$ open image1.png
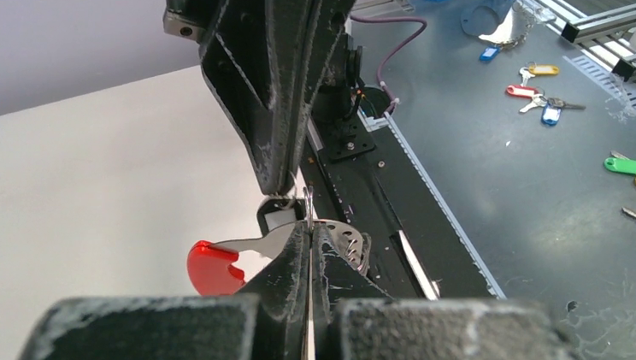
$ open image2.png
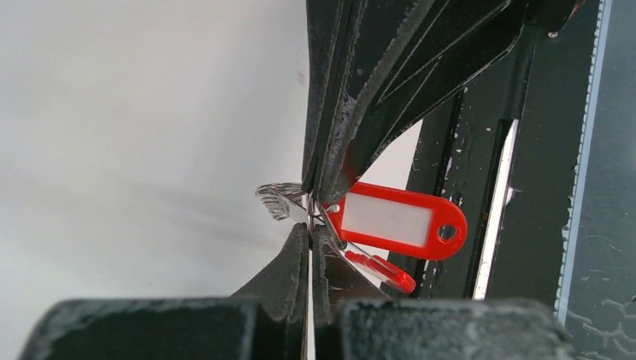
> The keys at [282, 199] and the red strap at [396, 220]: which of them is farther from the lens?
the keys
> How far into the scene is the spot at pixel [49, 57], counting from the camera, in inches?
19 inches
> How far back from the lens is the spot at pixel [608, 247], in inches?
13 inches
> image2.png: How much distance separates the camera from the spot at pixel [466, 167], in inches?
15 inches
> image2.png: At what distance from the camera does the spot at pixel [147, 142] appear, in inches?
17 inches
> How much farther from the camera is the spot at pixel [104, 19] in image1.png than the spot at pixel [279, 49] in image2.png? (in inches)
9 inches
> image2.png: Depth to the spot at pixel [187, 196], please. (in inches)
16 inches
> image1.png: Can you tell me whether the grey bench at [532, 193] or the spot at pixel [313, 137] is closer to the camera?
the grey bench at [532, 193]
